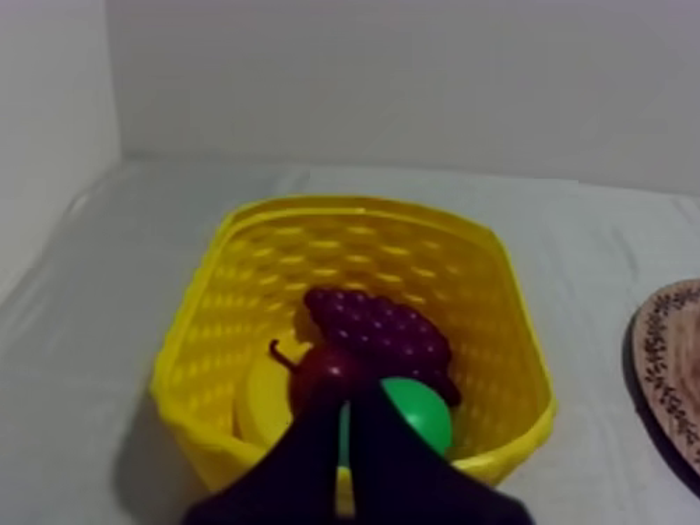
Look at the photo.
Q1. Point to the grapes.
A1. (x=377, y=334)

